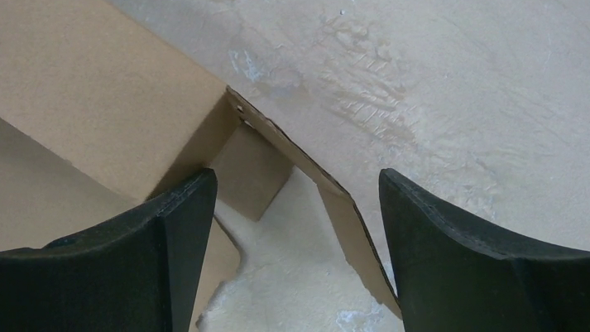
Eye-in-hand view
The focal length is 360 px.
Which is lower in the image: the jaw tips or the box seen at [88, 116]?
In the image, the jaw tips appear lower than the box seen at [88, 116].
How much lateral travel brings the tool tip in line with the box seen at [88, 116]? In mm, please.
66 mm to the left, roughly.
